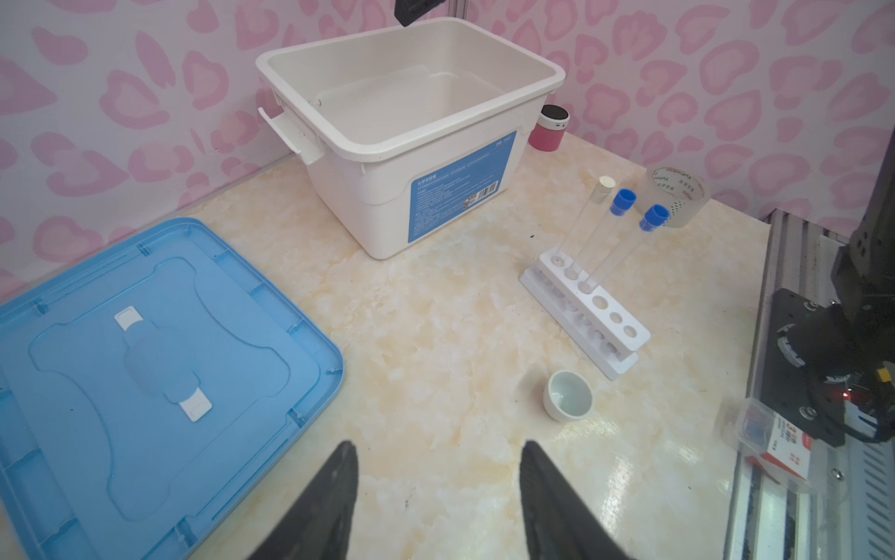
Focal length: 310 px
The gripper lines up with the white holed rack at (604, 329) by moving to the right.
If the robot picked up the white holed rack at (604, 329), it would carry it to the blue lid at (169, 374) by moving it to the left in the frame.
